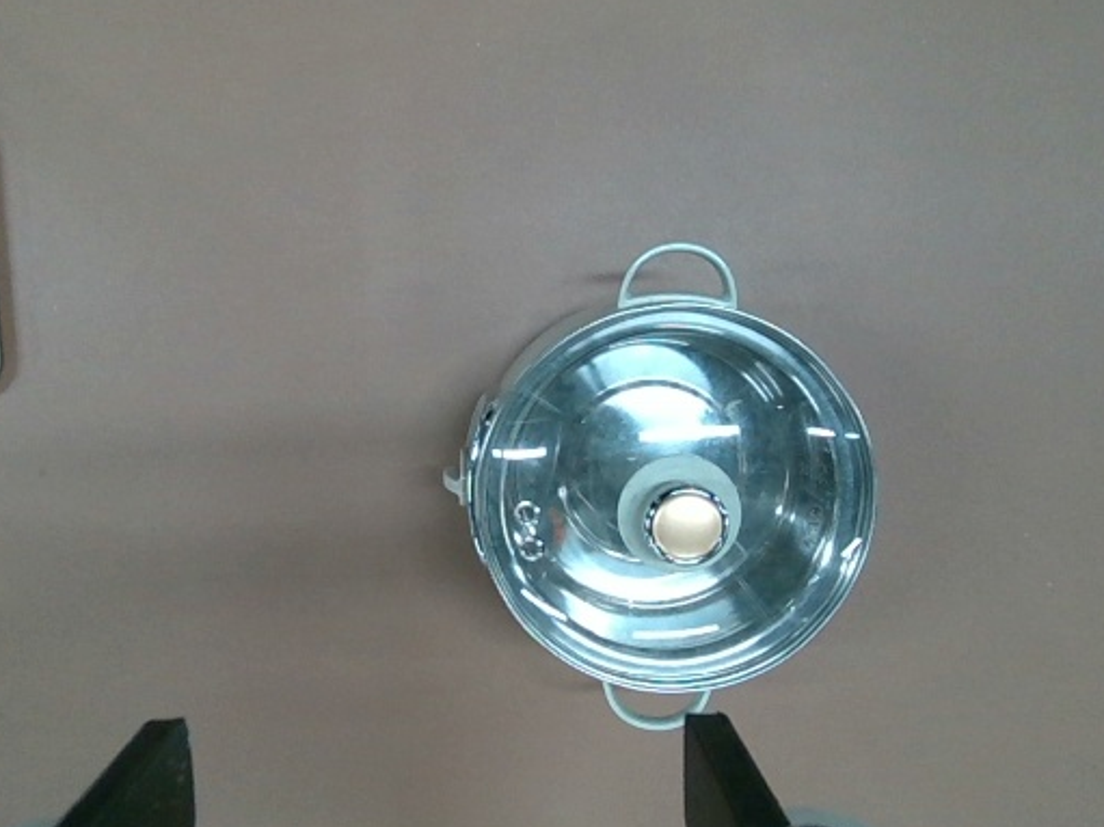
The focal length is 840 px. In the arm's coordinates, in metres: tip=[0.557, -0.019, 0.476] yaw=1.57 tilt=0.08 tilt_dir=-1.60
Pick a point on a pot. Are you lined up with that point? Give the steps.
Pot: pixel (664, 482)
Spot straight below the gripper: (516, 448)
Error right in the picture ≈ 0.086 m
Error up in the picture ≈ -0.008 m
Picture right, in the arm's axes = (cos(yaw), sin(yaw)) = (cos(1.57), sin(1.57)) = (0.001, 1.000)
Picture up, in the arm's axes = (-sin(yaw), cos(yaw)) = (-1.000, 0.001)
Move = error right · picture right + error up · picture up = 0.086 · (0.001, 1.000) + (-0.008) · (-1.000, 0.001) = (0.008, 0.086) m
New position = tip + move = (0.557, -0.019) + (0.008, 0.086) = (0.565, 0.067) m
Distance to move = √(0.008² + 0.086²) = 0.086 m
Lined up (within 0.02 m)? 0.086 ≥ 0.02, so no
